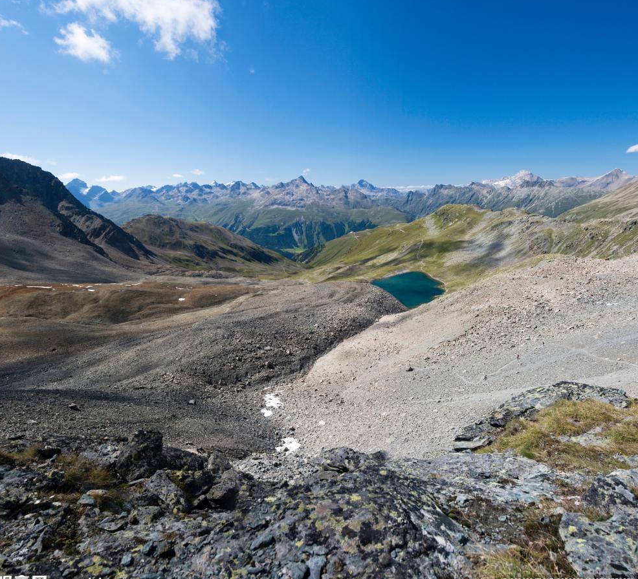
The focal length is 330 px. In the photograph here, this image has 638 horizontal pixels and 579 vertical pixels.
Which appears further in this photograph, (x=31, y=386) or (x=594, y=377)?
(x=31, y=386)

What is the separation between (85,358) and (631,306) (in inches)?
2239

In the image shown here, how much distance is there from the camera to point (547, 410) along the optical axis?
674 inches

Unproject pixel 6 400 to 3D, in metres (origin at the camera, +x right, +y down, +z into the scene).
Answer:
(-22.17, 7.94, 23.01)

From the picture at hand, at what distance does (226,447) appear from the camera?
73.0 ft

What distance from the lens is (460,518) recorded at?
898 centimetres

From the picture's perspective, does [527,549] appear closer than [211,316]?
Yes

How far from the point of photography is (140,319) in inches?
2462

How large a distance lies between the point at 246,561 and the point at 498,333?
3119 centimetres

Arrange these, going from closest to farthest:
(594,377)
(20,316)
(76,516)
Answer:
(76,516)
(594,377)
(20,316)

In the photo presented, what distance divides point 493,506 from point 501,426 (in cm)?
972

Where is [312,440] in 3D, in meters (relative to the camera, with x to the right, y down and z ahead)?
(-0.54, 11.57, 24.86)

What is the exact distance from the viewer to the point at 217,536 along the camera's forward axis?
29.4 ft

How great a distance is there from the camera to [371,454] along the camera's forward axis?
715 inches

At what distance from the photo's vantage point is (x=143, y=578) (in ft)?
25.3

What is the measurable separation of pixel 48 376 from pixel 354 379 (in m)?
32.3

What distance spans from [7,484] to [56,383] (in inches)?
1082

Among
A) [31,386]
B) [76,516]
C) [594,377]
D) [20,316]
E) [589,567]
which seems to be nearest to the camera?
[589,567]

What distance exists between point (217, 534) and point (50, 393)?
2561cm

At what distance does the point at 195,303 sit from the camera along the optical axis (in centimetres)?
7291

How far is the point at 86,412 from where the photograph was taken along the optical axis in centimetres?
2331

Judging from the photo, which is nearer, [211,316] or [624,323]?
[624,323]

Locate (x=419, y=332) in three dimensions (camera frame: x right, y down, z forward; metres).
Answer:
(12.77, 5.56, 41.98)
